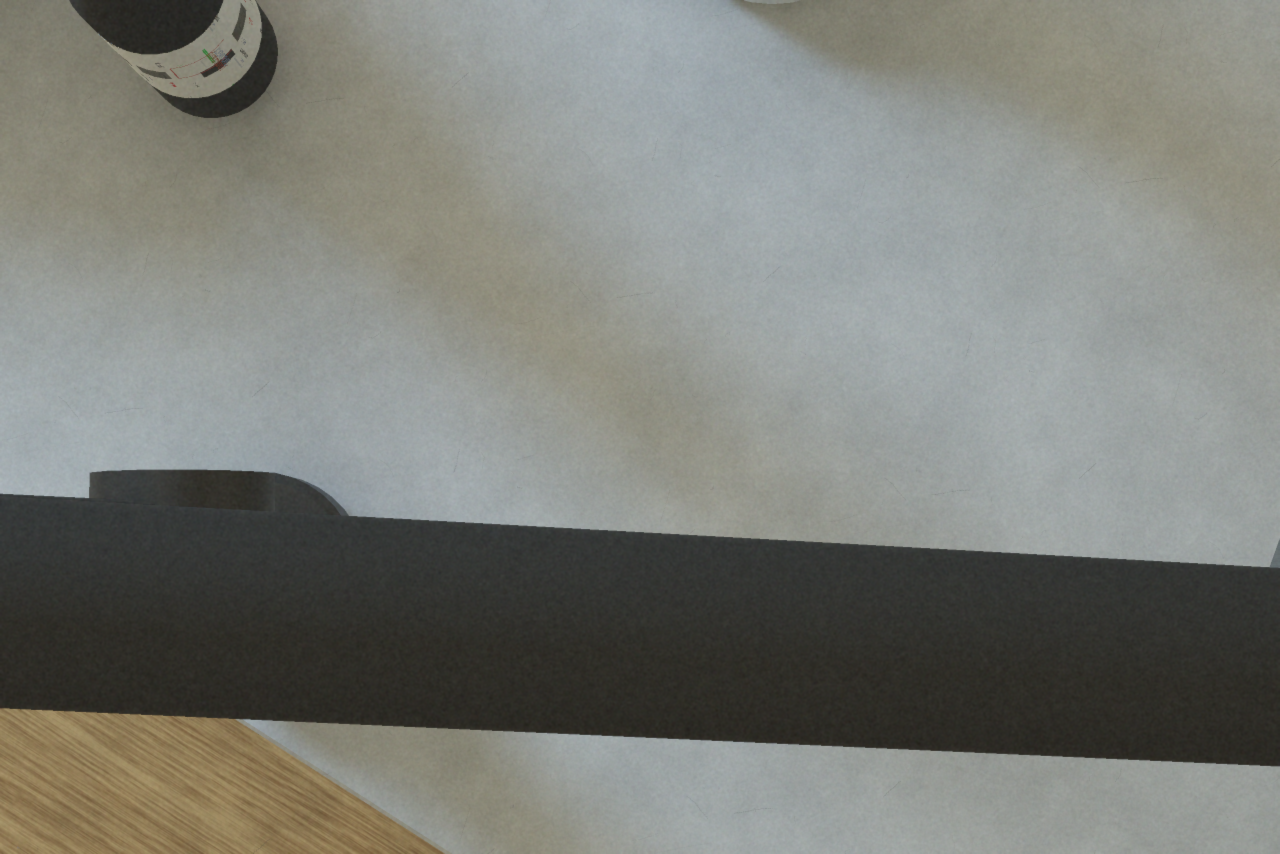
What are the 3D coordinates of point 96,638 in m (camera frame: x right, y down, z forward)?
(-0.127, 0.049, 0.476)

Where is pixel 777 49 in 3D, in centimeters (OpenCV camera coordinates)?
(6.3, -17.2, 92.8)

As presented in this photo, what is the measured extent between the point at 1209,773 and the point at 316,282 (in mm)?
456

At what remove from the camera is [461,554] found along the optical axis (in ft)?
1.615

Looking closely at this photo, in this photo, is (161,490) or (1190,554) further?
(1190,554)

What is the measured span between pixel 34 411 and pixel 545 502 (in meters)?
0.234

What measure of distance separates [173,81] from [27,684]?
431 millimetres

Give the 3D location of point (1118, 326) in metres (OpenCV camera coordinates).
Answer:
(0.216, -0.045, 0.919)

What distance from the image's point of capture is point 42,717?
5.413 feet

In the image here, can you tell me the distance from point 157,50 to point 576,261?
212 millimetres

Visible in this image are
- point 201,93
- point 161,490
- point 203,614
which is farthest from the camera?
point 201,93

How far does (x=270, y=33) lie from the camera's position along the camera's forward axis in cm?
91.2

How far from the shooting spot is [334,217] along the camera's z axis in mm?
923

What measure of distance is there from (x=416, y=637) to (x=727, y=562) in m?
0.078

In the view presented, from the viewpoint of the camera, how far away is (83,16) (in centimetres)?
78.7

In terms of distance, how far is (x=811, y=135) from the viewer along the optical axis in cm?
92.5

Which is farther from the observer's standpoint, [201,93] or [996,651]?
[201,93]

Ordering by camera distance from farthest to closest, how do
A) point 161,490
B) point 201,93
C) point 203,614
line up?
point 201,93, point 161,490, point 203,614

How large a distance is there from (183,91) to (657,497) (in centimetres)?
27.2

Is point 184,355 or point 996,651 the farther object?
point 184,355

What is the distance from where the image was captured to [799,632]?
1.617 feet

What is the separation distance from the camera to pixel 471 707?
492 mm

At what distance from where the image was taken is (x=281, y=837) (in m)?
1.643
